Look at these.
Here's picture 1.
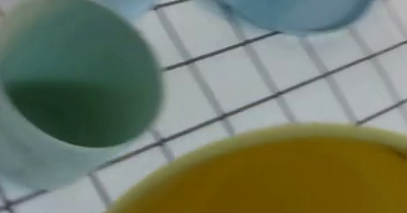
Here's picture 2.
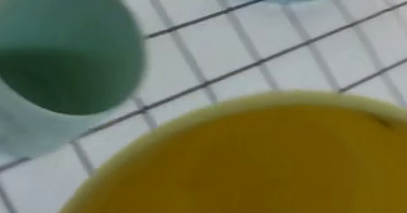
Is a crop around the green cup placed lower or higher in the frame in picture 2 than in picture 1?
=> higher
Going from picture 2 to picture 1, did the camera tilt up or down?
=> up
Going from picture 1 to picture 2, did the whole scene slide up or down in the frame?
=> up
